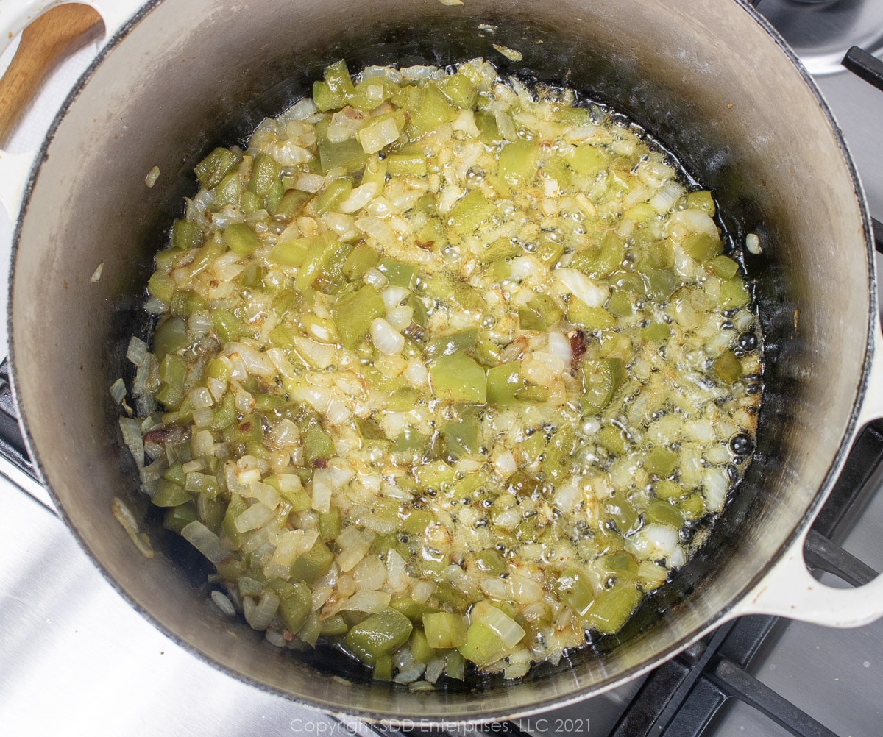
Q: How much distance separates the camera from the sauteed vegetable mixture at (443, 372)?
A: 0.312 meters
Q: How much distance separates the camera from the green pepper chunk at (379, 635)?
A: 0.302 meters
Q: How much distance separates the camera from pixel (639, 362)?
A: 0.324 meters
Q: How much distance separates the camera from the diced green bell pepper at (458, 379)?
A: 0.310 meters
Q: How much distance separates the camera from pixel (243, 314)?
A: 0.322 meters
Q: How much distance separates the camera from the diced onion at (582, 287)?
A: 0.322 meters
